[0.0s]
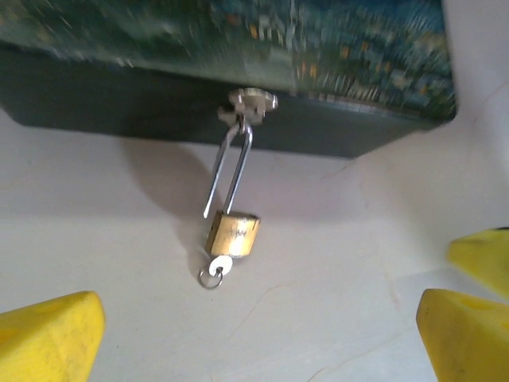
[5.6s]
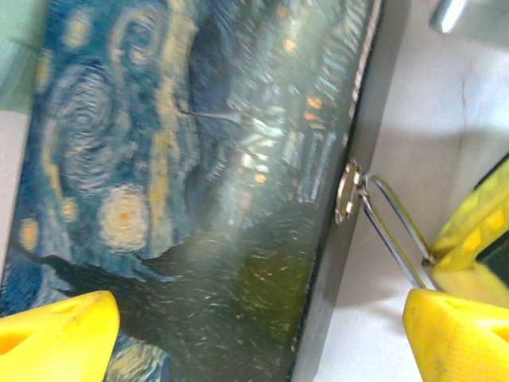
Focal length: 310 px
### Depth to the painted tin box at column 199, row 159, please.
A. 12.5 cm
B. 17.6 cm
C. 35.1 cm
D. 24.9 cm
A. 12.5 cm

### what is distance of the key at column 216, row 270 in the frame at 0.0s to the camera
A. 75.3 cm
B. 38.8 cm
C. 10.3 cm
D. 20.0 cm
D. 20.0 cm

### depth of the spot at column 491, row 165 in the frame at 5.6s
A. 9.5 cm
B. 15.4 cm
B. 15.4 cm

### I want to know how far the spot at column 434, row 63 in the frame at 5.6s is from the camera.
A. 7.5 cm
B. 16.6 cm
B. 16.6 cm

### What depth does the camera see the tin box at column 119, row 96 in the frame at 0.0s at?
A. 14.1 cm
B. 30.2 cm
A. 14.1 cm

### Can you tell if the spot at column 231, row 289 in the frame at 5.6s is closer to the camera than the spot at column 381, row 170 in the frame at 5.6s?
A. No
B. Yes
B. Yes

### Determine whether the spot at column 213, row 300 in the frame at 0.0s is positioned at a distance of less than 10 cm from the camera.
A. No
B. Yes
A. No

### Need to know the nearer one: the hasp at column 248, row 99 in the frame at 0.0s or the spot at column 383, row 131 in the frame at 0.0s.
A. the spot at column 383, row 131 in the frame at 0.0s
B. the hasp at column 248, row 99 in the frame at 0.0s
B. the hasp at column 248, row 99 in the frame at 0.0s

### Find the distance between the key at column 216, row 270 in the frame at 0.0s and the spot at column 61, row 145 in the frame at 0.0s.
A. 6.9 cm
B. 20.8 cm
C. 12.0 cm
C. 12.0 cm

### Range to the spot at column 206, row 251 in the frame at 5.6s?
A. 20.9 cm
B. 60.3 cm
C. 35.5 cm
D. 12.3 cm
D. 12.3 cm

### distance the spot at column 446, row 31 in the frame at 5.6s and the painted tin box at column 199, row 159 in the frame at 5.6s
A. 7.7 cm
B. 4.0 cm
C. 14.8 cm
C. 14.8 cm

